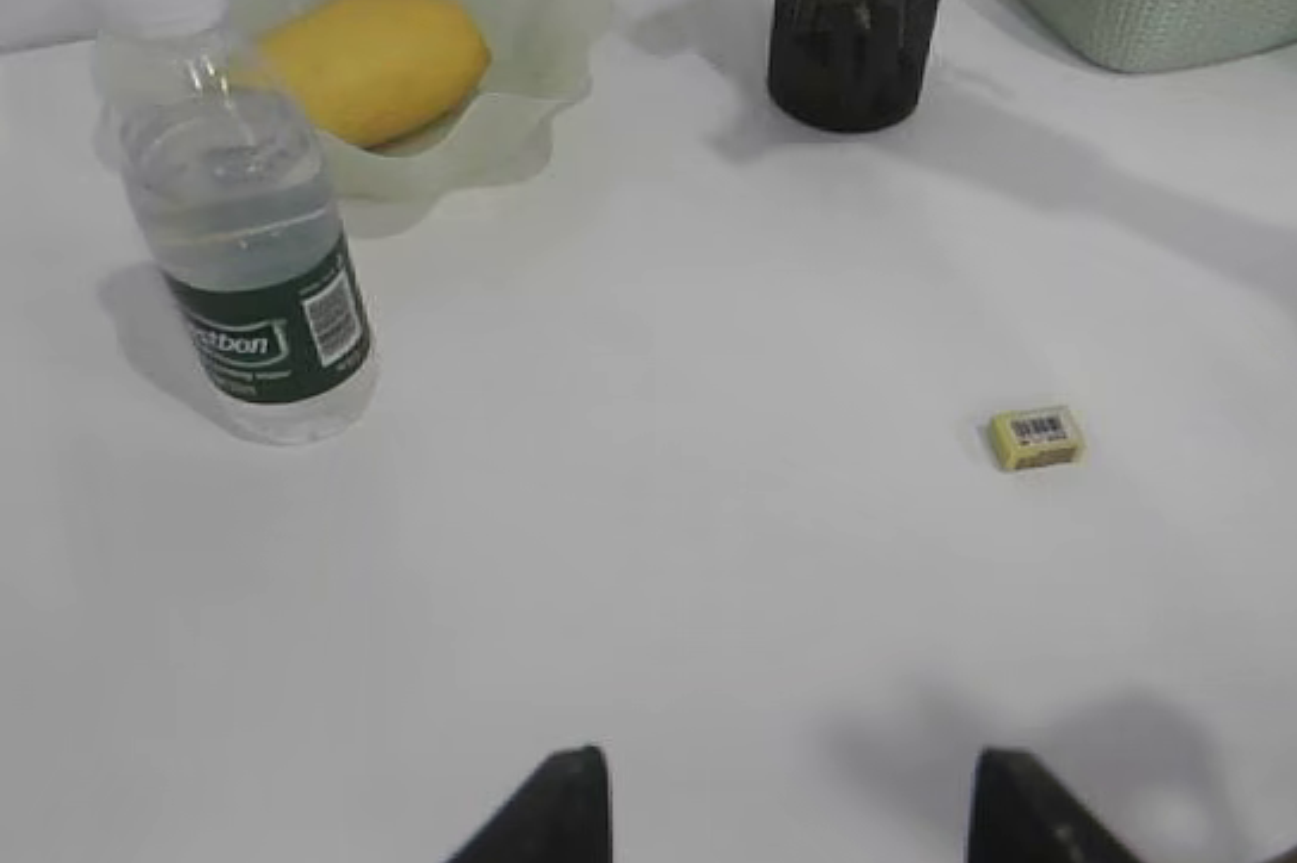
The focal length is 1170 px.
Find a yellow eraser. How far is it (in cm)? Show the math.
Location: (1040, 437)
Opposite edges: (993, 444), (1078, 431)
Size in pixels = sqrt((1078 - 993)^2 + (444 - 431)^2) = 86 px
Actual size ≈ 3.4 cm
Depth = focal length * actual size / size in pixels = 1170 * 3.4 / 86 = 46.3 cm
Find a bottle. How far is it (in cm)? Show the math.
Location: (215, 146)
Opposite edges: (147, 240), (325, 170)
Size in pixels = sqrt((325 - 147)^2 + (240 - 170)^2) = 191 px
Actual size ≈ 5.7 cm
Depth = focal length * actual size / size in pixels = 1170 * 5.7 / 191 = 34.9 cm
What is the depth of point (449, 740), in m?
0.36
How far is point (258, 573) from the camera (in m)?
0.39
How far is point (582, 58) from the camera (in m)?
0.52
